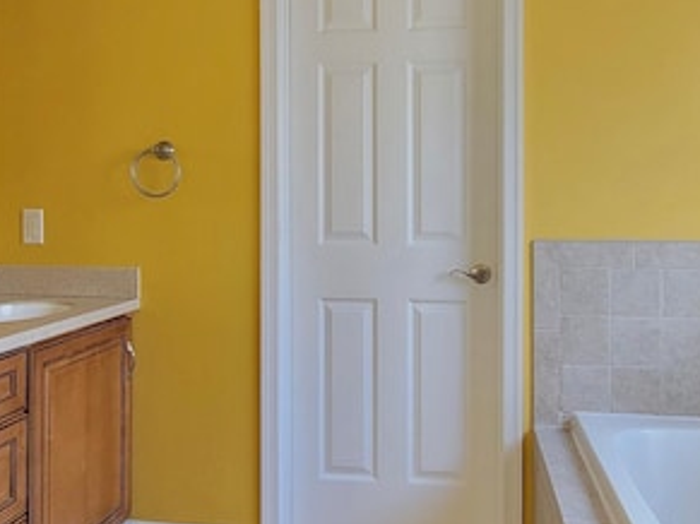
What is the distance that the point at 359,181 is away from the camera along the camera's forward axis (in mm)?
2590

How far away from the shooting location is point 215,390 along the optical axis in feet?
8.52

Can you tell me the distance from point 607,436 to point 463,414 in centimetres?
49

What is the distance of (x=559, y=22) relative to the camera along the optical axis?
2445 millimetres

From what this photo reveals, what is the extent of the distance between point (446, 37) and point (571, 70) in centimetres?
39

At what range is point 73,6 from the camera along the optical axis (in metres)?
2.54

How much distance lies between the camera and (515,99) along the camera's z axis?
2.45 metres

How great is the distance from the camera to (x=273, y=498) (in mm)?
2592

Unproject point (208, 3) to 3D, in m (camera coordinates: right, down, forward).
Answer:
(-0.47, -0.85, 2.50)

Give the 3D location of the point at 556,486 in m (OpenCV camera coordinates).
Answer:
(0.50, 0.55, 2.04)

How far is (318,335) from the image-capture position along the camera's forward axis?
265cm

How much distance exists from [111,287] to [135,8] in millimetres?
939

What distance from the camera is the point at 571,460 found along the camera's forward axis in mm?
2239

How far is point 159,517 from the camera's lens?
8.66 ft

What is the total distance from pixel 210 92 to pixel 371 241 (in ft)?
2.36

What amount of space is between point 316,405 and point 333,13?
130 cm

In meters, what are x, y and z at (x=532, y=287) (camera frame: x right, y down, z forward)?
(0.55, 0.07, 2.50)

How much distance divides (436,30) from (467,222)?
62cm
